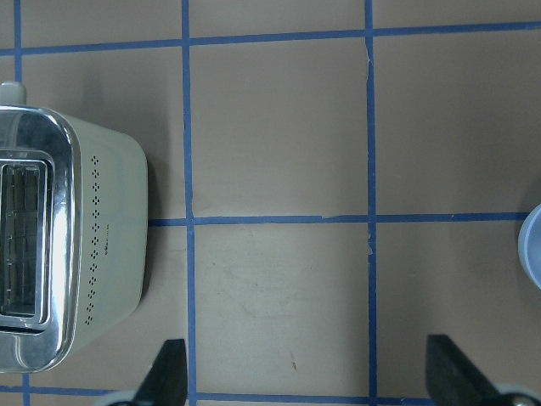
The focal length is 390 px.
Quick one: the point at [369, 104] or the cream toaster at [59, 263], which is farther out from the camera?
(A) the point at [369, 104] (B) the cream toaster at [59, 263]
(A) the point at [369, 104]
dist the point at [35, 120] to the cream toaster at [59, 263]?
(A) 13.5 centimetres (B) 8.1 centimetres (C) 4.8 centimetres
(A) 13.5 centimetres
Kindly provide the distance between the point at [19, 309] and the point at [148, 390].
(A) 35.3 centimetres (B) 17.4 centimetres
(A) 35.3 centimetres
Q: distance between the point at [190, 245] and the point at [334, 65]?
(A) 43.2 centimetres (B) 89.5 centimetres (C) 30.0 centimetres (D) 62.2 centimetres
(C) 30.0 centimetres
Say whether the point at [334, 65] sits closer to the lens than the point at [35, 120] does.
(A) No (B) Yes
(A) No
